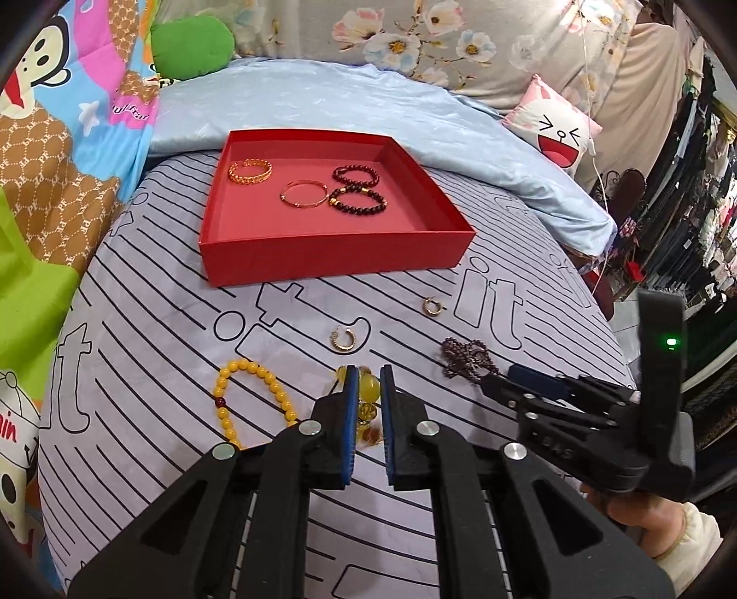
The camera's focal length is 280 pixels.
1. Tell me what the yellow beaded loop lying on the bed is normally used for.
It is normally worn as jewelry.
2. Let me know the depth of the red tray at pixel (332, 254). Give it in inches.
About 8.7 in.
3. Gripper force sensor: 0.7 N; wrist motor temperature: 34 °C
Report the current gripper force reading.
0.7 N
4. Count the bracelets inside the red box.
There are four bracelets inside the red box.
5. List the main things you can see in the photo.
There is a red box, several bracelets, a yellow beaded loop, small gold rings or earrings, a pale blue cover, pillows, a colorful cartoon fabric, hanging clothes and a black gripper.
